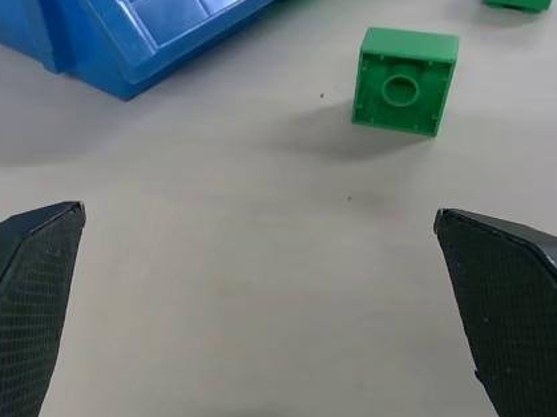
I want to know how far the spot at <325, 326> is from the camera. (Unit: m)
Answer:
0.137 m
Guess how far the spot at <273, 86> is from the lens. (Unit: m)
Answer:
0.226 m
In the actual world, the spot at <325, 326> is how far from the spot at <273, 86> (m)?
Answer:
0.122 m
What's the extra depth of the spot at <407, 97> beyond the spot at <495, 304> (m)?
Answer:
0.106 m
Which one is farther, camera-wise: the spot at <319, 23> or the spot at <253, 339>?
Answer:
the spot at <319, 23>
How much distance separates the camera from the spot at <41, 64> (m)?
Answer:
0.243 m
